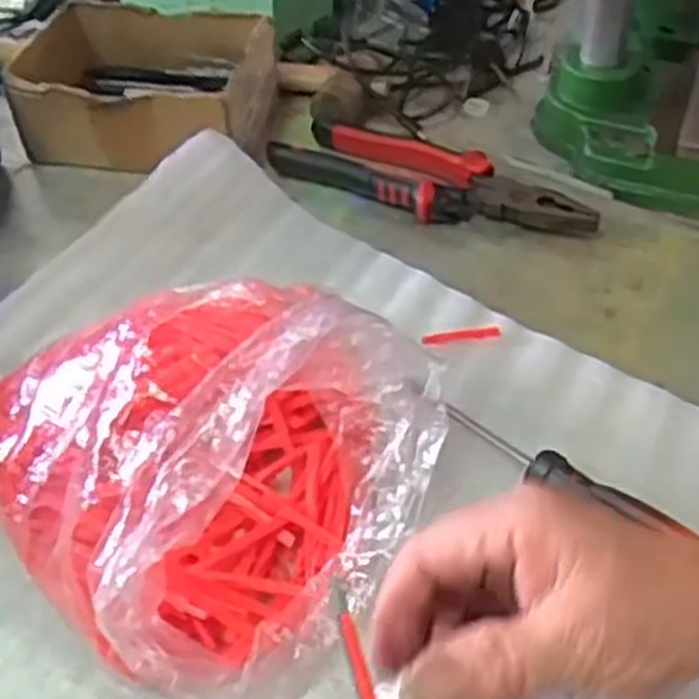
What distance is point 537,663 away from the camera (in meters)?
0.268

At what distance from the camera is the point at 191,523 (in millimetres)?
363

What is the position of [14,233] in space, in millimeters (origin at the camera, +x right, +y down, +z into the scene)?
(-219, -77, 635)

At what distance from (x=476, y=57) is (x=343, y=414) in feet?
1.511

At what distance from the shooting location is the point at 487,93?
754 millimetres

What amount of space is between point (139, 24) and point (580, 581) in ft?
1.945

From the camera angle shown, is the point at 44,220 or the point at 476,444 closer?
the point at 476,444

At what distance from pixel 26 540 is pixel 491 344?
25.6cm

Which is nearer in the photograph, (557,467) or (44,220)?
(557,467)

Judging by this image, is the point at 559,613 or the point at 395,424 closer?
the point at 559,613

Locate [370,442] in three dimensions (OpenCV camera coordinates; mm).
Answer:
(10, 41, 432)

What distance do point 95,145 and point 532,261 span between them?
31.3 centimetres

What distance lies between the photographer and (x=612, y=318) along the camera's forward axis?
1.802ft

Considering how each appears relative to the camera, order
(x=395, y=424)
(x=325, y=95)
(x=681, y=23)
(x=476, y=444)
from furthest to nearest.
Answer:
(x=681, y=23) → (x=325, y=95) → (x=476, y=444) → (x=395, y=424)

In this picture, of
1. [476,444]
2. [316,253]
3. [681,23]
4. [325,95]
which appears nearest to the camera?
[476,444]

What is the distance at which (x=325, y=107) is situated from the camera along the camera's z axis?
2.207ft

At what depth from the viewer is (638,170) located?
0.631 m

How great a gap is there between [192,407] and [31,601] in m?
0.135

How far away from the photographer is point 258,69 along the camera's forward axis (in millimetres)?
680

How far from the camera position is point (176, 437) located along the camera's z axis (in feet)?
1.198

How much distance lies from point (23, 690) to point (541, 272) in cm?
36.2

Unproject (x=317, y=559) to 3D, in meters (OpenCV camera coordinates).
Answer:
(-0.013, 0.091, 0.424)

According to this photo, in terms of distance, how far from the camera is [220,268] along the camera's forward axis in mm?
598
